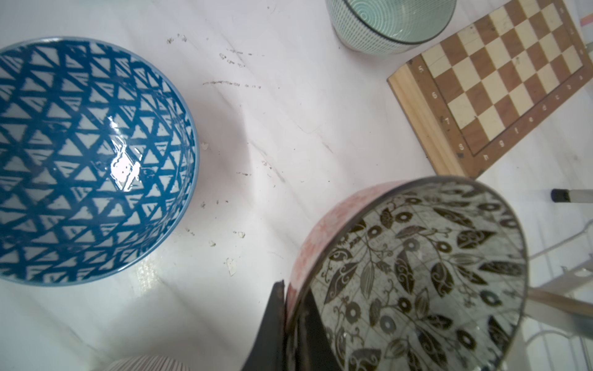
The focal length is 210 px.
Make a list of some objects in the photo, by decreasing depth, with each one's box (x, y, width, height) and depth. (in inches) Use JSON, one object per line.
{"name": "wooden chess board", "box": [388, 0, 205, 178], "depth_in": 7.8}
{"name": "blue patterned bowl", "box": [0, 38, 199, 248], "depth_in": 5.8}

